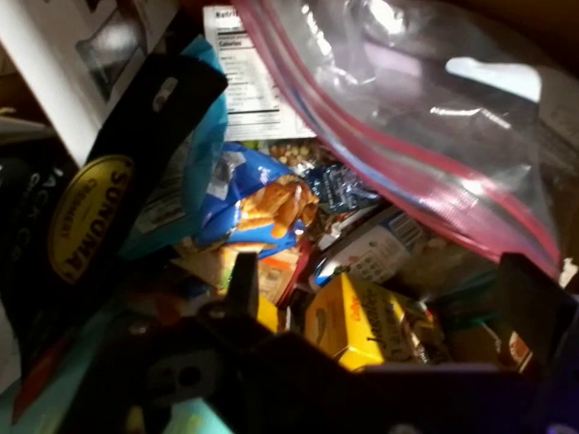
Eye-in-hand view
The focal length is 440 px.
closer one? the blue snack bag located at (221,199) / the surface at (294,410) The surface at (294,410) is the nearer one.
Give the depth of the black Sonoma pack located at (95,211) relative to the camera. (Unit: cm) Somewhere near 29.6 centimeters.
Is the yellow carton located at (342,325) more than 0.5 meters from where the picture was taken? no
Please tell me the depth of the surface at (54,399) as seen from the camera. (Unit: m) Somewhere near 0.299 meters.
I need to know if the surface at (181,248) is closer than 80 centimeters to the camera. yes
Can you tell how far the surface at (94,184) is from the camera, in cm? I'd estimate 29.5 centimeters.
